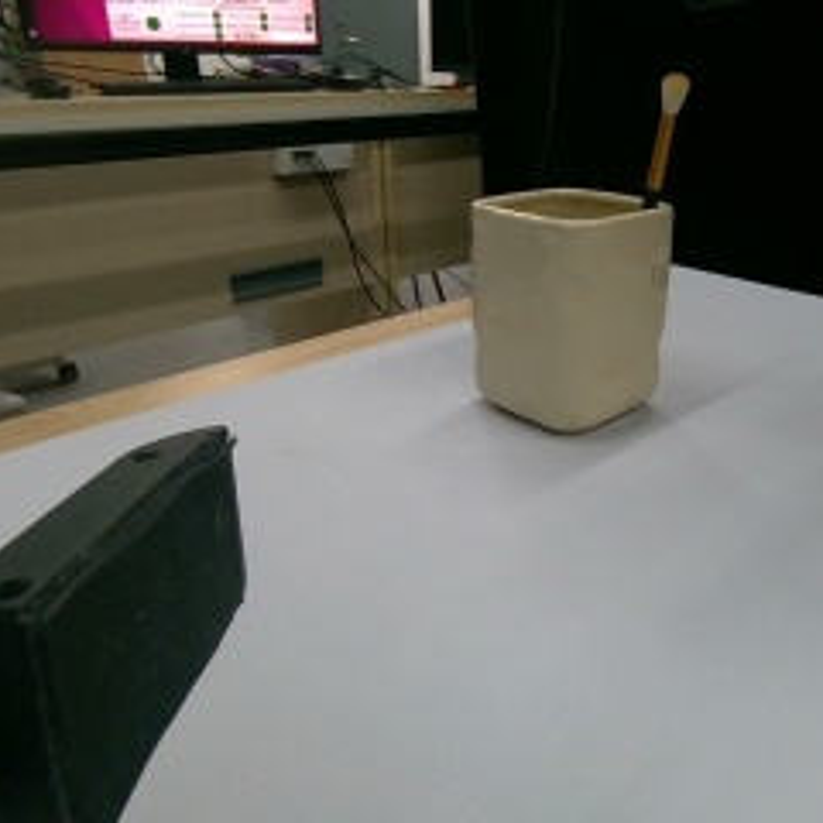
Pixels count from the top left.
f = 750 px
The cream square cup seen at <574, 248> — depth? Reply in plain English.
From where the picture was taken, the cream square cup seen at <574, 248> is about 33.0 centimetres away.
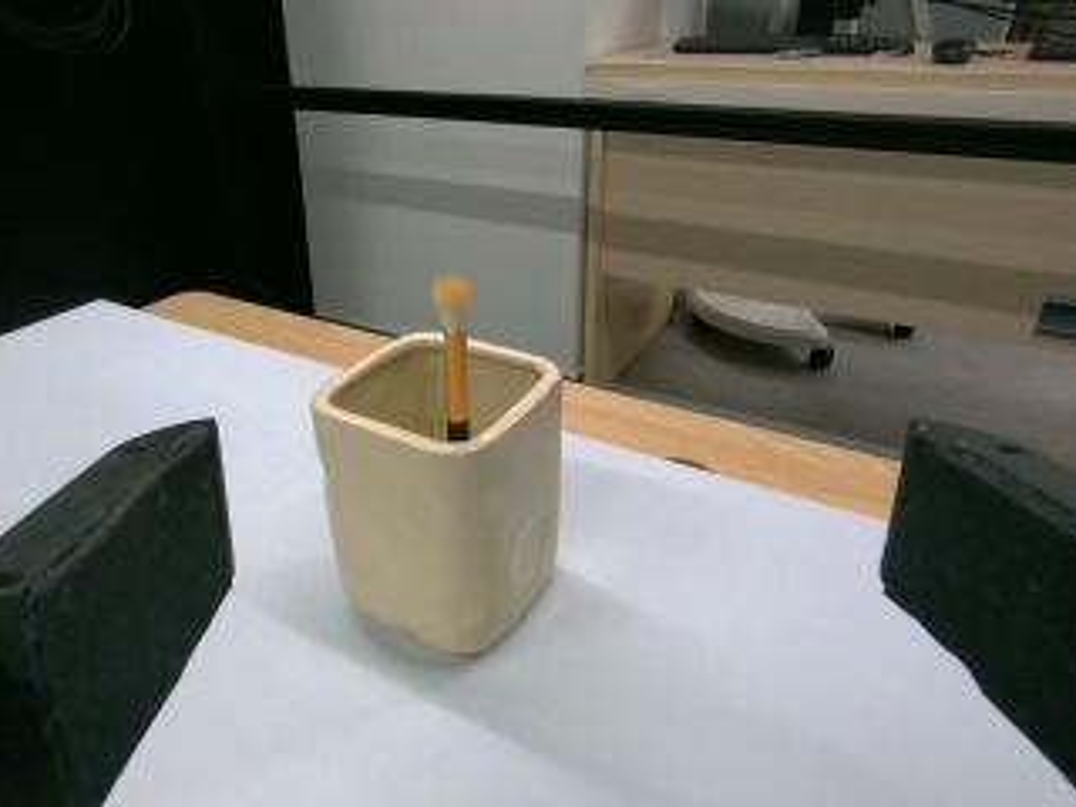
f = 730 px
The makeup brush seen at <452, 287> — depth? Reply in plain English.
From where the picture was taken, the makeup brush seen at <452, 287> is about 21.6 centimetres away.
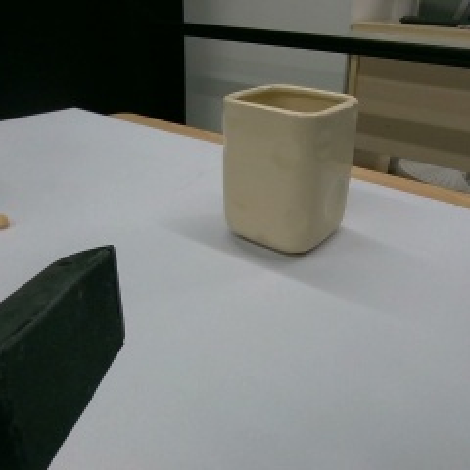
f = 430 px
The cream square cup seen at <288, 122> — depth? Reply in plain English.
From where the picture was taken, the cream square cup seen at <288, 122> is about 26.7 centimetres away.
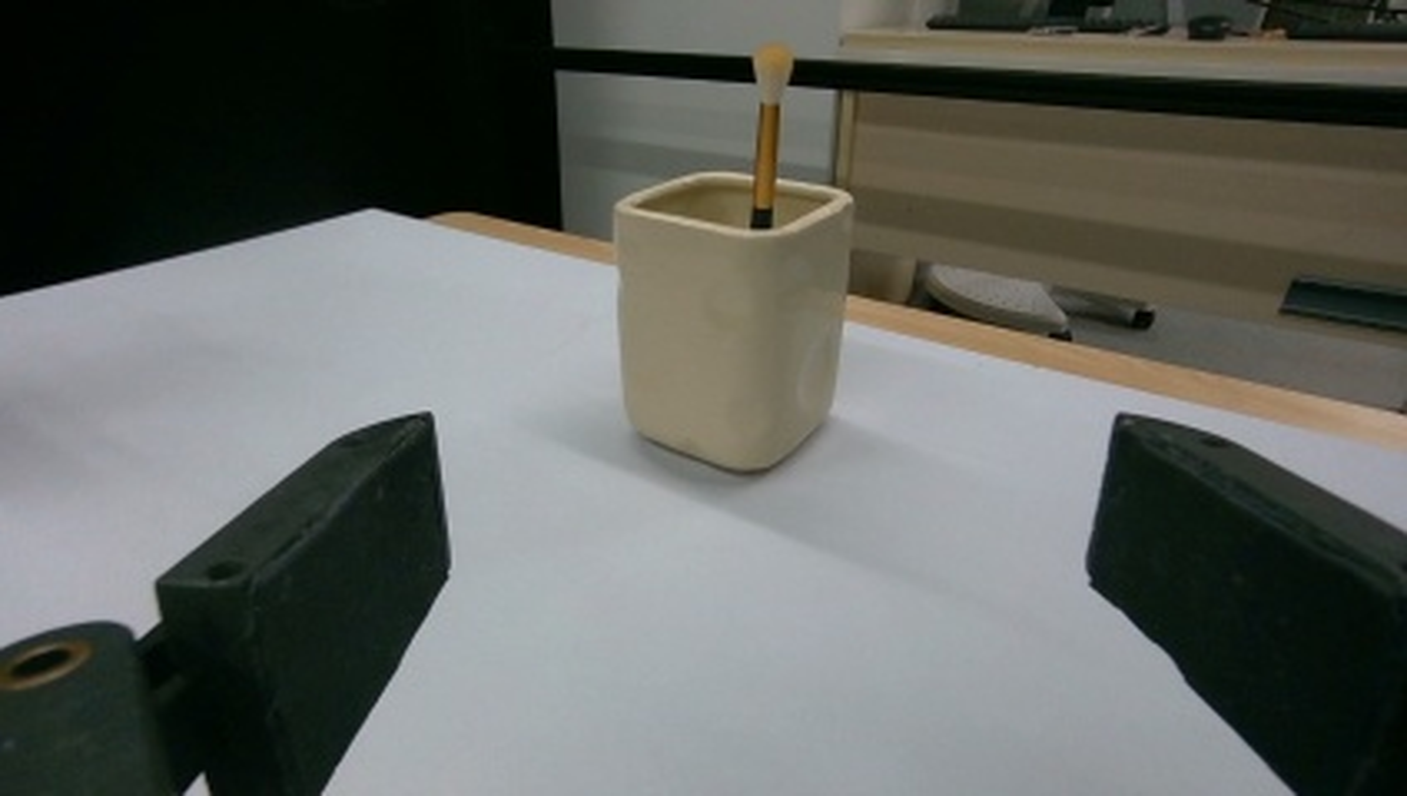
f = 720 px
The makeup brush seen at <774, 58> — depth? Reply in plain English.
From where the picture was taken, the makeup brush seen at <774, 58> is about 22.2 centimetres away.
